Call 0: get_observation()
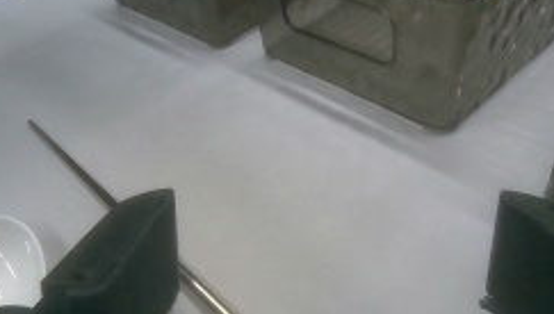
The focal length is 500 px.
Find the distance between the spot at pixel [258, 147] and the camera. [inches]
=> approximately 11.1 inches
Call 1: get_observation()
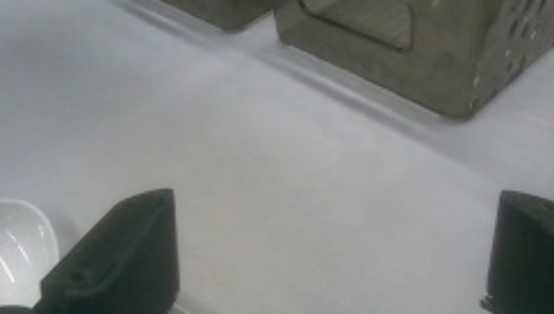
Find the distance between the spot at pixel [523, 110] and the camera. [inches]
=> approximately 10.4 inches
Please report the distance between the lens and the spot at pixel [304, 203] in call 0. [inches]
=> approximately 9.7 inches
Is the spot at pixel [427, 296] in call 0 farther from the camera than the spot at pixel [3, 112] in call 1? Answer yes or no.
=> no
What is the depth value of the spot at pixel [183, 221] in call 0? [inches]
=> approximately 9.8 inches
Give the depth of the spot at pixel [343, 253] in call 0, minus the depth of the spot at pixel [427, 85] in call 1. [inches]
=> -1.7 inches
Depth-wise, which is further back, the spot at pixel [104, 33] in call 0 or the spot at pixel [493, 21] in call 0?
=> the spot at pixel [104, 33] in call 0
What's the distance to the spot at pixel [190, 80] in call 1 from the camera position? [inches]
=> approximately 13.0 inches
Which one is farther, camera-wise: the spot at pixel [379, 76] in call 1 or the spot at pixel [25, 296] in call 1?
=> the spot at pixel [379, 76] in call 1
